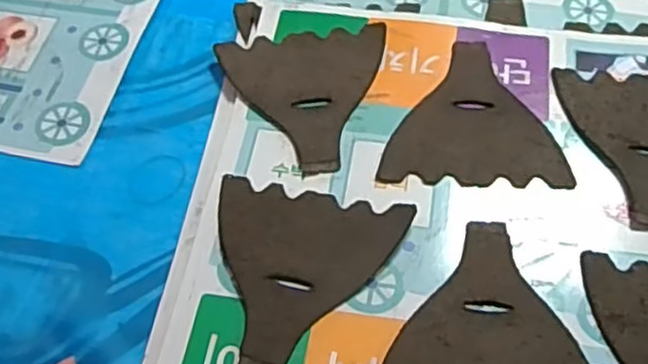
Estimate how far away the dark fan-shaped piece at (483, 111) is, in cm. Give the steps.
Endpoints: (376, 177), (575, 178)
True span: about 14.6 cm
Apparent span = sqrt((575 - 376)^2 + (178 - 177)^2) = 199 px
Focal length: about 700 px
Depth = focal length * true span / apparent span = 700 * 14.6 / 199 = 51.4 cm
